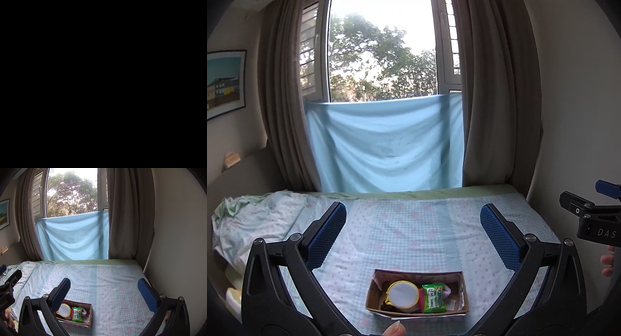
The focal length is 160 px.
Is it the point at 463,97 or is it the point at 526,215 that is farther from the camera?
the point at 463,97

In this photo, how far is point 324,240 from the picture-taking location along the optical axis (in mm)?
77

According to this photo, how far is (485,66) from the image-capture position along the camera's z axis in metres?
0.771

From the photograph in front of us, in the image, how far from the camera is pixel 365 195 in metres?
1.058

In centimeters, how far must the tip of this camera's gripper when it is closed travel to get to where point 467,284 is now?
61.1

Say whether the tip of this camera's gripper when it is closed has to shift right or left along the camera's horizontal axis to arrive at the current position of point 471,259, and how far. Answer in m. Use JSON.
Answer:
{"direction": "right", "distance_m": 0.252}

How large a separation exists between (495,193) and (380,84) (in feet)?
3.709

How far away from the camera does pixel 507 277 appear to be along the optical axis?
0.436m

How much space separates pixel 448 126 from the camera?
115.7 cm

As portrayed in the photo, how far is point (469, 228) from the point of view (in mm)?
743

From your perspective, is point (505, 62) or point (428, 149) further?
point (428, 149)

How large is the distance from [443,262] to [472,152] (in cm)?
69.6

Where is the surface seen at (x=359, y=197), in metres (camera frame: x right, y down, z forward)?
(-0.381, 0.271, 1.048)

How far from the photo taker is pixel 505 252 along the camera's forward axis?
0.071 meters

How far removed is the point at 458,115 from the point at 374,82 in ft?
2.191

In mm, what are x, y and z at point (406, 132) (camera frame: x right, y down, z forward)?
(-60, -192, 1171)

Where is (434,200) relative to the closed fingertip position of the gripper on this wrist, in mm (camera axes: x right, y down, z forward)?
(131, 230, 857)

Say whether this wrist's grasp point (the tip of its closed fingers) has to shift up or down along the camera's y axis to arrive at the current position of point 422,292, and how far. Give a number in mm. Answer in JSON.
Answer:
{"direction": "down", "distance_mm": 428}

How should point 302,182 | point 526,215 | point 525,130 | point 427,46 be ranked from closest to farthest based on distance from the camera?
point 526,215, point 525,130, point 427,46, point 302,182

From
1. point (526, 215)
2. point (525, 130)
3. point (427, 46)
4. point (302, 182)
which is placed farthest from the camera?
point (302, 182)

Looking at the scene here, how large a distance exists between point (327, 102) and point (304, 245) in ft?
4.271

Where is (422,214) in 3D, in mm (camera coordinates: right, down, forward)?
(46, 321, 876)

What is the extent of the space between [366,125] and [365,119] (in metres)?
0.046

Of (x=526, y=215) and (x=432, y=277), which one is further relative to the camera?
(x=526, y=215)

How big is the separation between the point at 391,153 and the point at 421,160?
0.785 ft

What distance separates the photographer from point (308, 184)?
112.1 centimetres

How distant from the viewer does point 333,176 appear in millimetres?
1324
